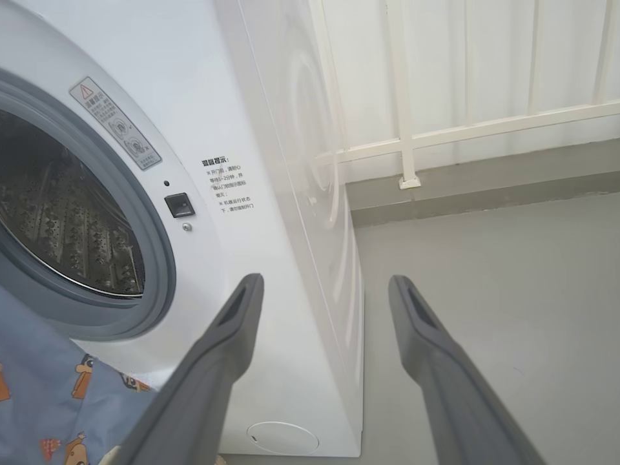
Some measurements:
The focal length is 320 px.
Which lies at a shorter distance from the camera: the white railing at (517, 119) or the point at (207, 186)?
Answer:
The point at (207, 186)
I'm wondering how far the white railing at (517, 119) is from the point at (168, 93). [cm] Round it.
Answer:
116 centimeters
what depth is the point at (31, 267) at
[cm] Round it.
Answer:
47 centimeters
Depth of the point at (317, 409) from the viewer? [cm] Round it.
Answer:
40 centimeters
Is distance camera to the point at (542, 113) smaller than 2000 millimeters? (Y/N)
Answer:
Y
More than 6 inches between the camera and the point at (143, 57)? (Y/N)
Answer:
Y
